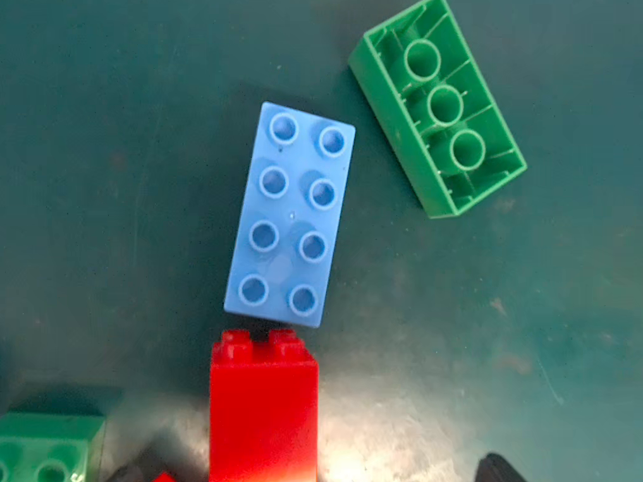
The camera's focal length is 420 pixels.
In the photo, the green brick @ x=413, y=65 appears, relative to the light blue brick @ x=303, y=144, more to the right.
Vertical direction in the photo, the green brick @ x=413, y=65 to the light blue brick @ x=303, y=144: down.
